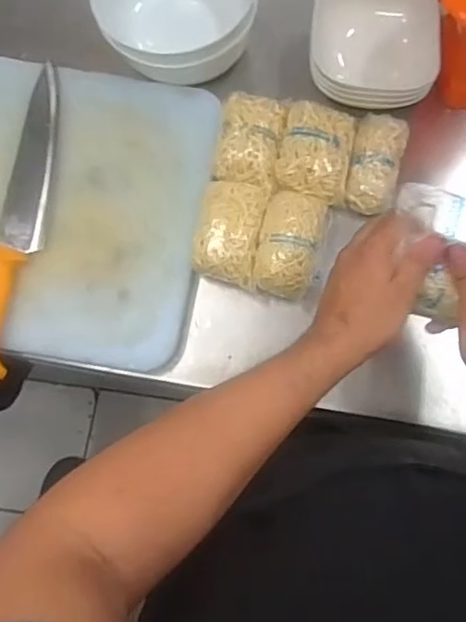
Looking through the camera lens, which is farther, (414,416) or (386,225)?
(414,416)

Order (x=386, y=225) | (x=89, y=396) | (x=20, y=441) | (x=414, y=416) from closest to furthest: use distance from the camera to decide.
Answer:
(x=386, y=225) < (x=414, y=416) < (x=20, y=441) < (x=89, y=396)

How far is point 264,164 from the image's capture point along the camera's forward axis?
0.67 meters

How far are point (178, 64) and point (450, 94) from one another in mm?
332

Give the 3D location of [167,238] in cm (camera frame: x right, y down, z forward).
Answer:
(-7.2, -8.4, 68.5)

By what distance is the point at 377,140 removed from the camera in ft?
2.18

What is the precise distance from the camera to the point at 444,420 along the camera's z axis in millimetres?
639

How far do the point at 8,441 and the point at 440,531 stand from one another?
3.661 ft

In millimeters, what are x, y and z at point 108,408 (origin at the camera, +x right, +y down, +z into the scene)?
(-291, 227, 1504)

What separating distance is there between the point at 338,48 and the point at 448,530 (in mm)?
544

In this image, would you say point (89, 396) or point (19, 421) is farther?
point (89, 396)

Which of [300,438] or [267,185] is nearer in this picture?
[300,438]

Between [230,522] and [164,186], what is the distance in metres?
0.40

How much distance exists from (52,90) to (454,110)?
494mm

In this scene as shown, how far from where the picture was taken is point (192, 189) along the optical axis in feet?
2.26

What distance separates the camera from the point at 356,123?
692 millimetres

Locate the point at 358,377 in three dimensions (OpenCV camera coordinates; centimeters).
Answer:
(14.5, 7.5, 67.6)

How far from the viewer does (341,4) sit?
26.00 inches

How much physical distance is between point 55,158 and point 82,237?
103mm

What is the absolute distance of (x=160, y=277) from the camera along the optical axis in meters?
0.68

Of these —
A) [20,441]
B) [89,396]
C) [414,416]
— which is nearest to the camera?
[414,416]

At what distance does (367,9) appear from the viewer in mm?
659

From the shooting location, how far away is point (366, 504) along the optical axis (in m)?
0.38
